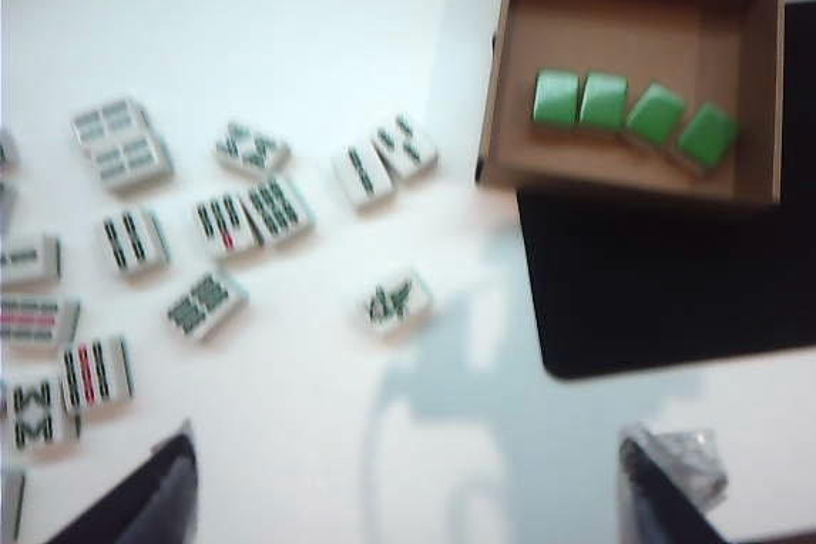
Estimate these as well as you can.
how much to nudge the hand left or right for the white-faced tile at (x=365, y=181)
Looks like 2.7 inches to the left.

How far must the jaws travel forward to reach the level of the white-faced tile at (x=365, y=181)?
13.7 inches along the approach axis.

